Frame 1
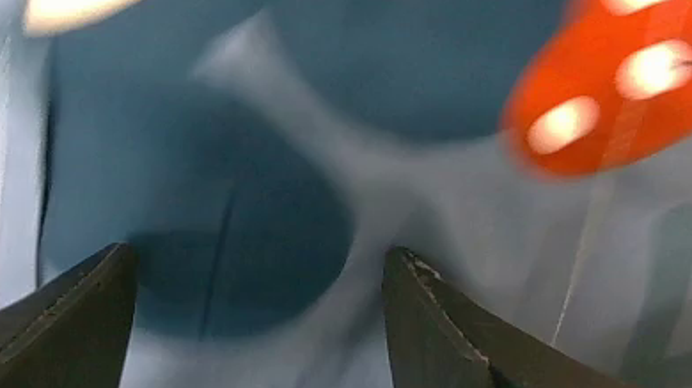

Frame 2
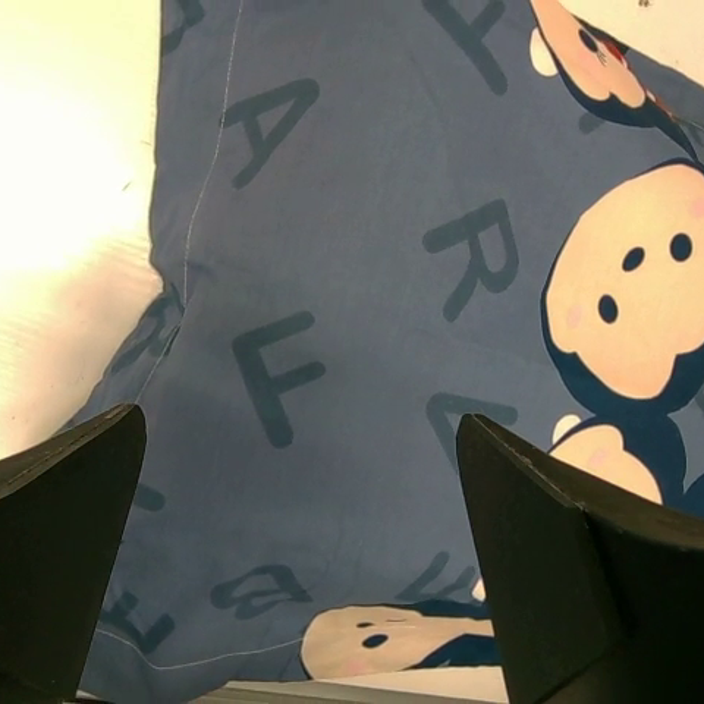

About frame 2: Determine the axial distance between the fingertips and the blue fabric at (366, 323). 10.8cm
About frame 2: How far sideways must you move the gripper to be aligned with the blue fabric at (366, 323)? 2.7cm right
